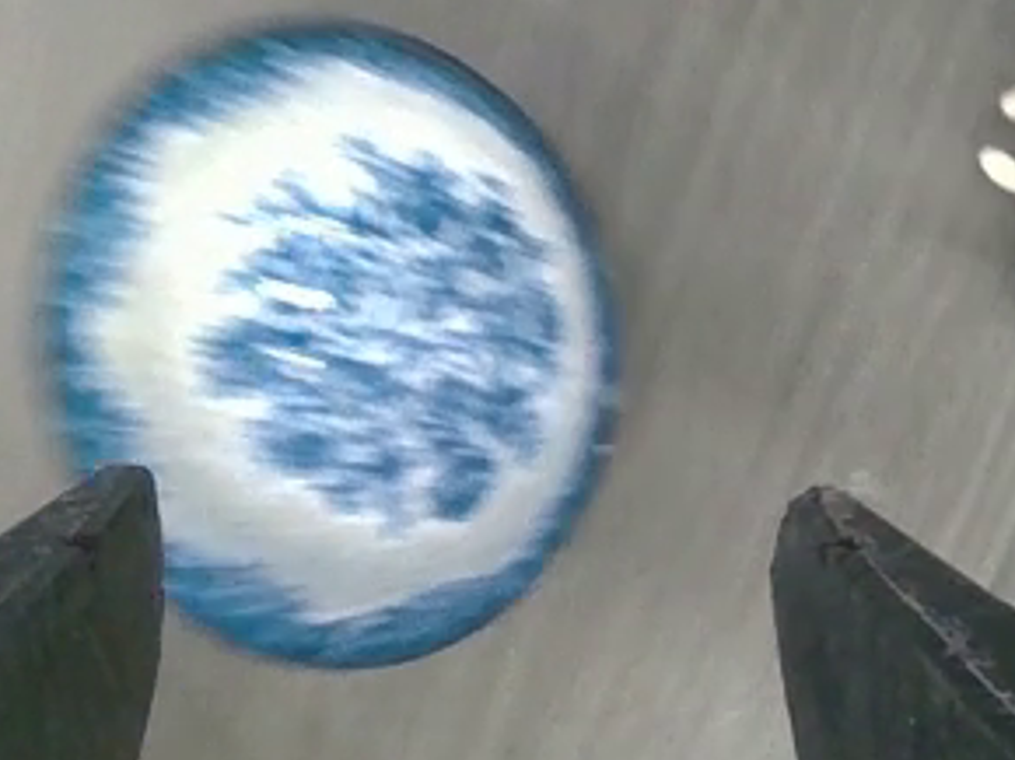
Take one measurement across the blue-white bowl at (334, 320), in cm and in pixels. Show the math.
Physical span ≈ 12.2 cm
Edge pixels: (159, 82), (516, 598)
Apparent span = √((516 - 159)² + (598 - 82)²) = 627 px
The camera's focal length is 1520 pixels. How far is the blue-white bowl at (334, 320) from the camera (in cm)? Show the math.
Distance = focal length · physical span / apparent span = 1520 · 12.2 / 627 = 29.6 cm
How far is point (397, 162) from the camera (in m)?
0.31
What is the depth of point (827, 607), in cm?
12.7
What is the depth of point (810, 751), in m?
0.13
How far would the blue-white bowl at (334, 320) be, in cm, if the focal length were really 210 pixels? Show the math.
Distance = focal length · physical span / apparent span = 210 · 12.2 / 627 = 4.1 cm
